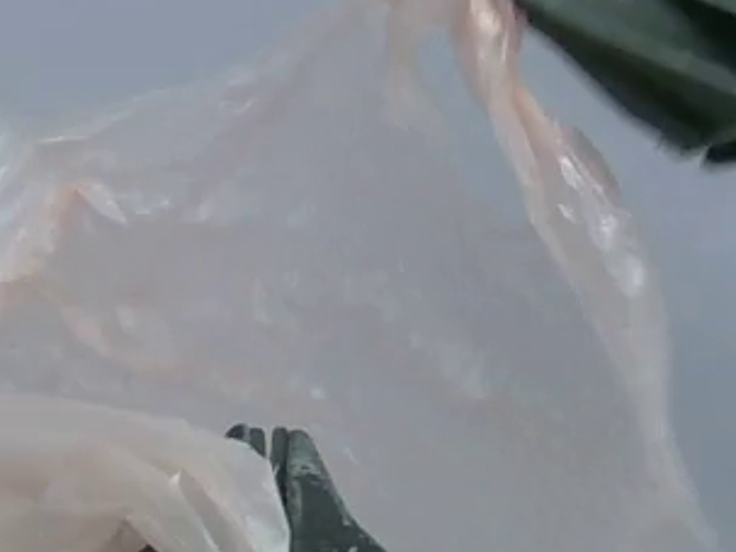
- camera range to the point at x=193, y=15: 791 millimeters
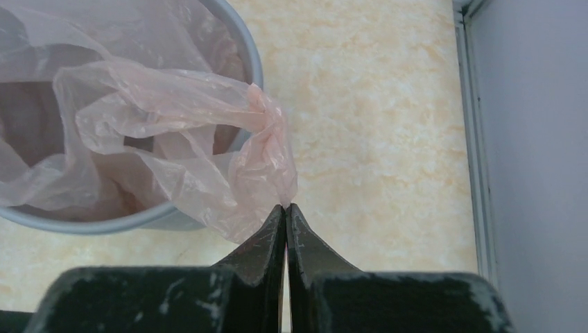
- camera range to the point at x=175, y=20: 269 millimeters
